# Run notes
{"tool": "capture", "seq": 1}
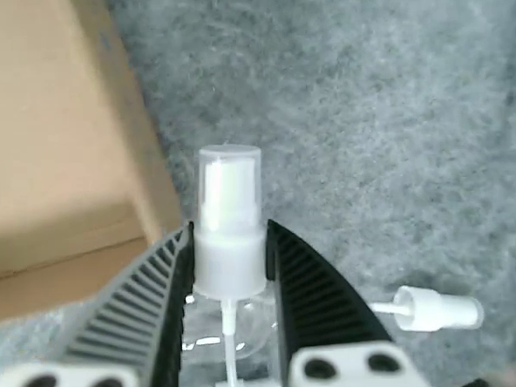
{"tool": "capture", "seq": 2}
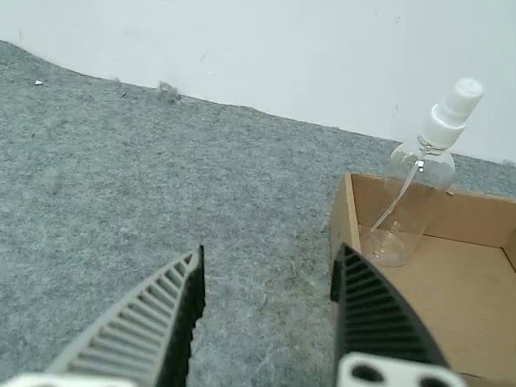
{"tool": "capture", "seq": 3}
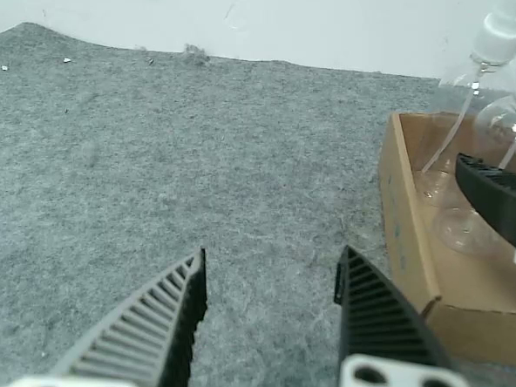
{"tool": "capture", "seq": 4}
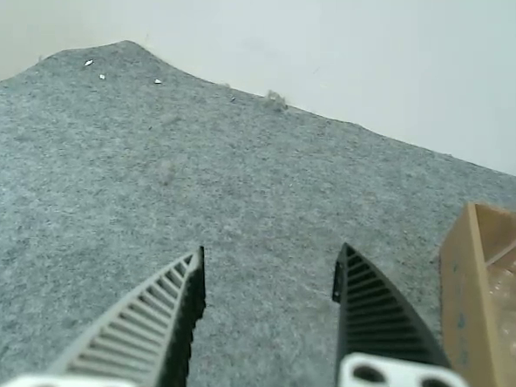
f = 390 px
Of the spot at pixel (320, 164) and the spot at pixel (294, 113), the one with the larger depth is the spot at pixel (294, 113).
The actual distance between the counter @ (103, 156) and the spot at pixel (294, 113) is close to 19.6 cm.
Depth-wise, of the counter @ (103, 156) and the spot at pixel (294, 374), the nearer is the spot at pixel (294, 374).
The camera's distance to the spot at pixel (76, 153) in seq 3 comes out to 29.8 cm.
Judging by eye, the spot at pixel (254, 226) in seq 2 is 41.2 cm from the camera.
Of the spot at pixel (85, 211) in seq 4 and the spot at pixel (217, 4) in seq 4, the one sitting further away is the spot at pixel (217, 4) in seq 4.
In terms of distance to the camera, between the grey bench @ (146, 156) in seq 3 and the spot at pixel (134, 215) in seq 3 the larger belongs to the grey bench @ (146, 156) in seq 3.
